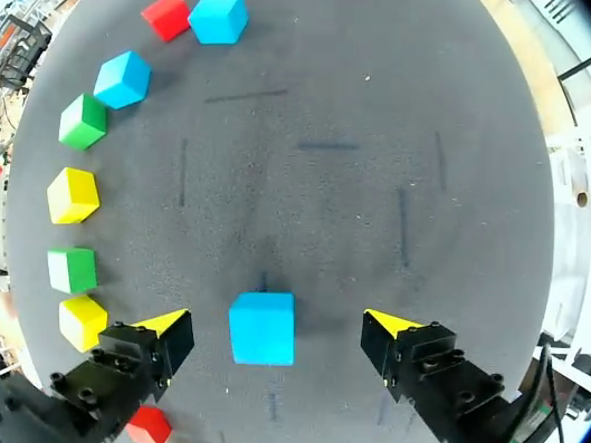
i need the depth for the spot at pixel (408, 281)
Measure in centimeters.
approx. 12.7cm
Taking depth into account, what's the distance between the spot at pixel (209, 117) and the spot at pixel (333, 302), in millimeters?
approx. 133mm
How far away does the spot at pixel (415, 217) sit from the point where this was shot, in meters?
approx. 0.127m
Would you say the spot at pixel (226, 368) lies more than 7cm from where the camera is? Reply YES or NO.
YES
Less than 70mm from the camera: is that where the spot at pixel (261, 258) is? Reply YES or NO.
NO
